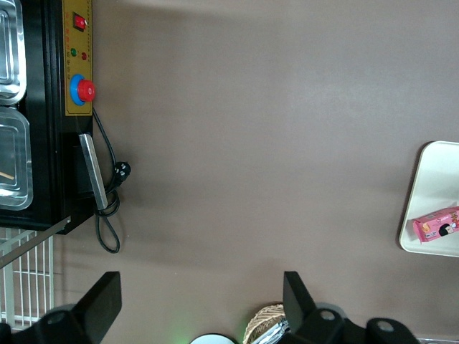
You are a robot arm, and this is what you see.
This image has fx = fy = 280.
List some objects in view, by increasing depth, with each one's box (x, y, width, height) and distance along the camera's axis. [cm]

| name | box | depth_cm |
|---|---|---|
| black machine | [0, 272, 419, 72] | 10.3 |
| black machine | [0, 0, 95, 234] | 45.7 |
| clear plastic container | [0, 107, 33, 104] | 46.6 |
| pink snack package | [413, 206, 46, 36] | 57.9 |
| white tray | [399, 141, 60, 116] | 60.2 |
| wicker basket | [243, 304, 42, 40] | 65.0 |
| white wire rack | [0, 228, 54, 102] | 69.0 |

